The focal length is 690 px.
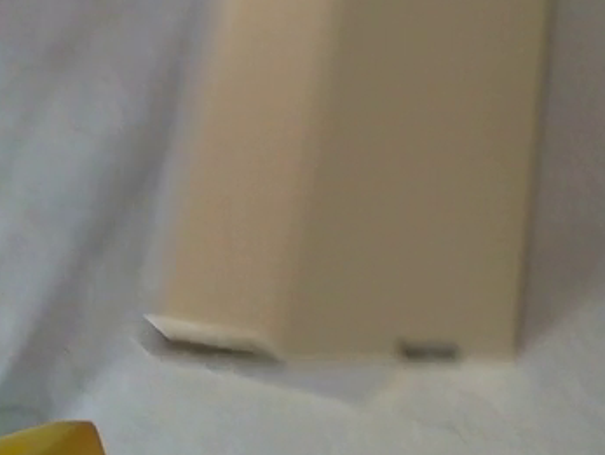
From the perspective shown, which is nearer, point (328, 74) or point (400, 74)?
point (328, 74)

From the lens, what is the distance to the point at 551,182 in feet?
0.846

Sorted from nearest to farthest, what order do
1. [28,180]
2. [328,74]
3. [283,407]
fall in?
1. [328,74]
2. [283,407]
3. [28,180]

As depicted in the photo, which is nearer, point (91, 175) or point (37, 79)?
point (91, 175)

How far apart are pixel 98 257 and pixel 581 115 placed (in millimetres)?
304

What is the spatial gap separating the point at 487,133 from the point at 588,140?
0.055 m

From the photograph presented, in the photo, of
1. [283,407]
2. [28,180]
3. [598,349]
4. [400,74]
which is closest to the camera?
[400,74]

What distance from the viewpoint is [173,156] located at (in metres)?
0.413

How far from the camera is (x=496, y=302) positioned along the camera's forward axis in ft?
0.783

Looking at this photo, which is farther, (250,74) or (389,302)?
(389,302)

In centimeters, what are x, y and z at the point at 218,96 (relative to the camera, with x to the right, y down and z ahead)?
(-1.9, -3.1, 16.5)

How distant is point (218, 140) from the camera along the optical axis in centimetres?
16.2

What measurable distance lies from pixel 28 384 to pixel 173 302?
34.8 cm

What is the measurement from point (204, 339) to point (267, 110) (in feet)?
0.174

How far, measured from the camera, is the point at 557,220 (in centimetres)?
25.3

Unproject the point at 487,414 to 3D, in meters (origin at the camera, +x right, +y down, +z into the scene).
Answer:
(0.071, 0.072, 0.259)

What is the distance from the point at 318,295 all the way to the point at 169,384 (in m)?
0.240

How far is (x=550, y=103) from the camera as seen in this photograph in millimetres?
264

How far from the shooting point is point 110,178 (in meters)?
0.449

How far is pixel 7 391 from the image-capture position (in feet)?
1.565

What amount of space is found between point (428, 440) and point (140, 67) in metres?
0.303

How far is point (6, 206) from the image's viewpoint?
52.8 centimetres

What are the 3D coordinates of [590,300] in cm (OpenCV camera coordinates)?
(10.5, 2.7, 24.0)
